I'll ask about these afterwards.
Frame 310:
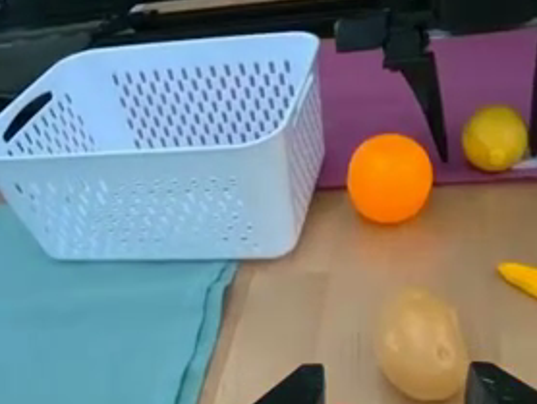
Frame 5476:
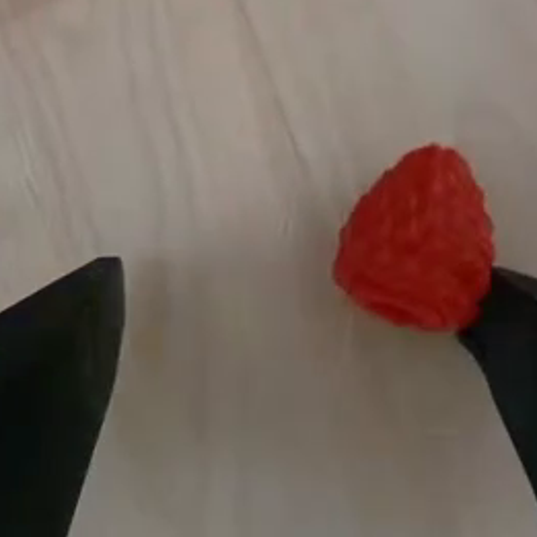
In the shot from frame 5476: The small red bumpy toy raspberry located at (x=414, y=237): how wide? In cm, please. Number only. 2.1
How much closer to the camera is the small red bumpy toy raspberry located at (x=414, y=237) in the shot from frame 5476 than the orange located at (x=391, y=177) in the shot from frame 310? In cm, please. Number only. 27.6
